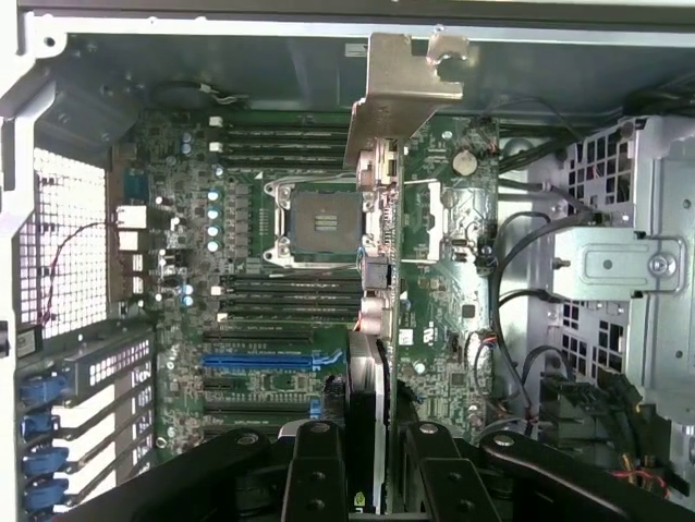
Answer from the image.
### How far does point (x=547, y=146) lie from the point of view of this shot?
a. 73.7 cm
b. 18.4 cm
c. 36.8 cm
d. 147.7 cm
c

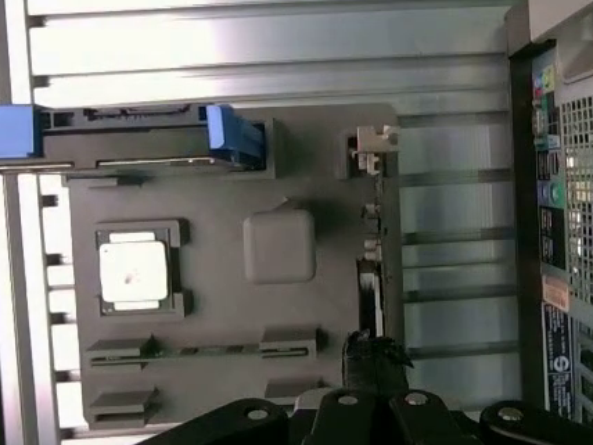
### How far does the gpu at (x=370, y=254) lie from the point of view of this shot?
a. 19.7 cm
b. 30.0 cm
b

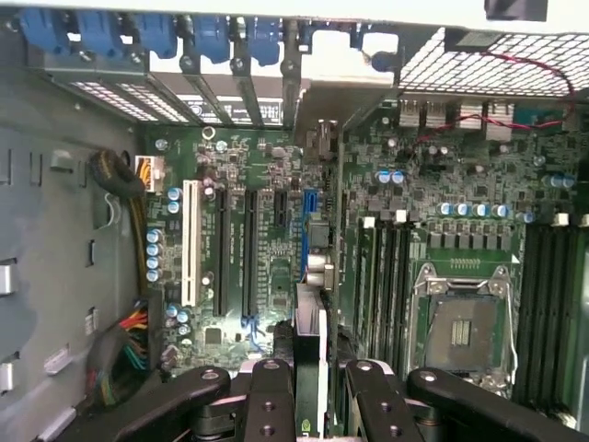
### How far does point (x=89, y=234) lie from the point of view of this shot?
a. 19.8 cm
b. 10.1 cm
a

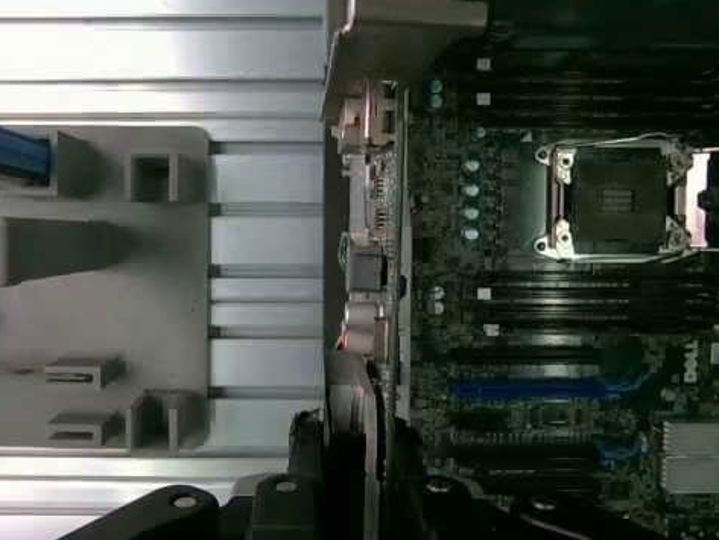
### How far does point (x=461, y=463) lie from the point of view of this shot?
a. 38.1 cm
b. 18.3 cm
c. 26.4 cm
a

